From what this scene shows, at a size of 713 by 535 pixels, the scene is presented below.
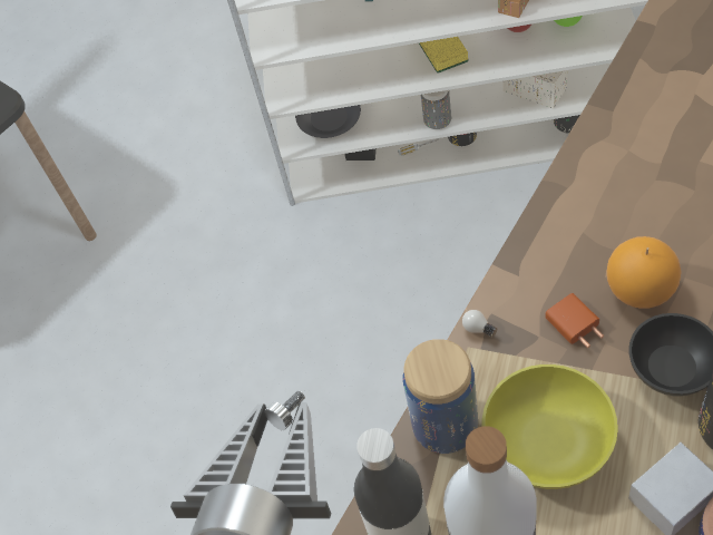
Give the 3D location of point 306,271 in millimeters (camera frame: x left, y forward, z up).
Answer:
(110, 2330, -9)

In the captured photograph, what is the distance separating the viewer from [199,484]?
831 mm

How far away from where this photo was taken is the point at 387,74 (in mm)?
2211

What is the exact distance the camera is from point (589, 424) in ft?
3.523

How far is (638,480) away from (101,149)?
190.8 cm

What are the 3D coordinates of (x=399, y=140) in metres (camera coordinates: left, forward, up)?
(-0.094, 2.297, 0.277)

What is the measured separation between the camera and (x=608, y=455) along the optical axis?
1020mm

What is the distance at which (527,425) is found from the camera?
108.7 centimetres

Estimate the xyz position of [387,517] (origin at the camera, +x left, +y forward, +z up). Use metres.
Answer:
(-0.027, 0.910, -0.217)

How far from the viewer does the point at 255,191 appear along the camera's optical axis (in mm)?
2474

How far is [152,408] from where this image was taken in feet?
7.189

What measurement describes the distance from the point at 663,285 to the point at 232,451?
507 mm

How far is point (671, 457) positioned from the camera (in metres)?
1.013

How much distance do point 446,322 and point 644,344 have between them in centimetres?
110.7

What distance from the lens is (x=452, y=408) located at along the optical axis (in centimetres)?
99.7

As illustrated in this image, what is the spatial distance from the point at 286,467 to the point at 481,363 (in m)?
0.365
